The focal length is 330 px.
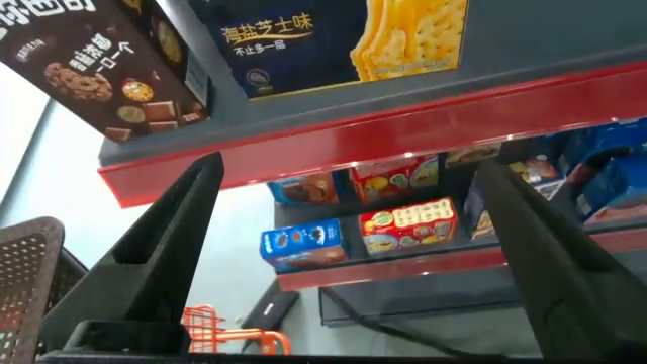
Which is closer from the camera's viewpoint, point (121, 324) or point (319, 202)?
point (121, 324)

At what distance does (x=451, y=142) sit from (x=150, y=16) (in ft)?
0.682

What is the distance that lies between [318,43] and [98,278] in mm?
176

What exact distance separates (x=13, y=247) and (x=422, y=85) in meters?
0.389

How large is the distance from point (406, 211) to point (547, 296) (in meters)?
0.440

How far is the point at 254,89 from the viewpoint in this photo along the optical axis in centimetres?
24.0

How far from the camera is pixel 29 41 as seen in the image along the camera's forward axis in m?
0.180

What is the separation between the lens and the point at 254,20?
191mm

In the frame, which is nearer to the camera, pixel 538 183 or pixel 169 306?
pixel 169 306

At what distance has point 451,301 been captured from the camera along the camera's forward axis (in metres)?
0.878

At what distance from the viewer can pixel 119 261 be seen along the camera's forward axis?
0.081 meters

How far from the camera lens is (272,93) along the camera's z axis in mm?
243

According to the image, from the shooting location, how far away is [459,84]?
0.219 meters

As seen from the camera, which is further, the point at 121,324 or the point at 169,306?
the point at 169,306

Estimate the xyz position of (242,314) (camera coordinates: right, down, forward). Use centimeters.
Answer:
(-26.8, 40.5, 106.2)

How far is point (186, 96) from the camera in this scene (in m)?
0.229

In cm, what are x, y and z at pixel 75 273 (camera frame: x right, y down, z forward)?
(-25.7, 8.7, 33.7)
